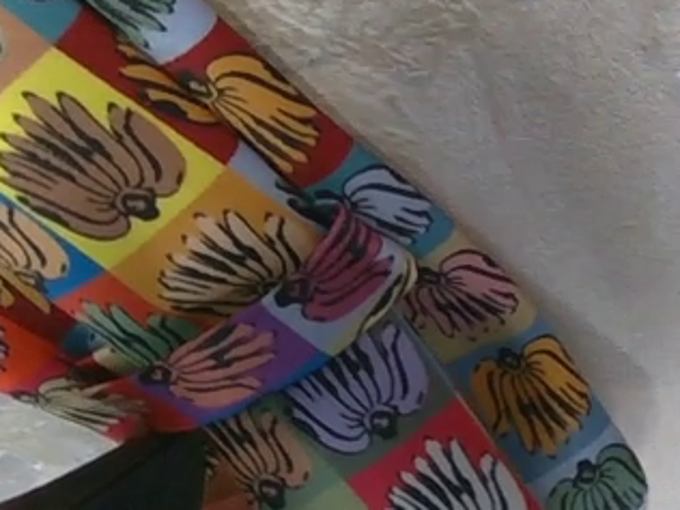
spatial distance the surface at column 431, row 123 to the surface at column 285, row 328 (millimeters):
34
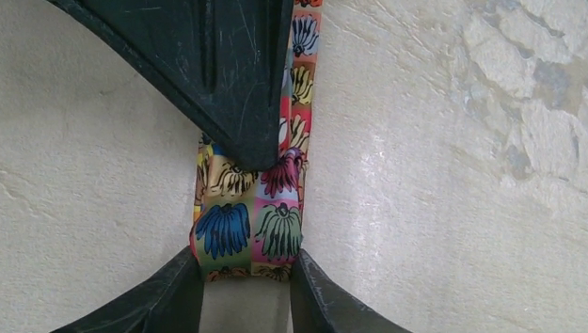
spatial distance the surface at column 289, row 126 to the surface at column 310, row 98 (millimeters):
20
